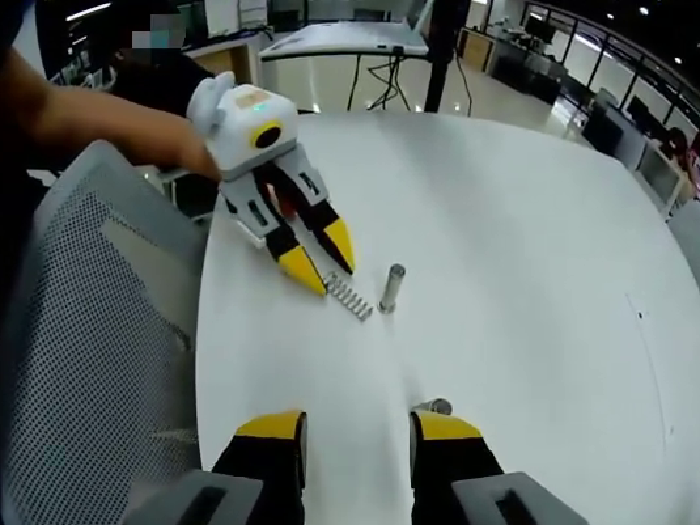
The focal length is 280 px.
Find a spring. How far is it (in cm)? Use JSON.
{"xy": [335, 286], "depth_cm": 25.3}
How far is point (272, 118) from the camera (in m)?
0.158
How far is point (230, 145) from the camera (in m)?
0.161
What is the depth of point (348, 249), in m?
0.241
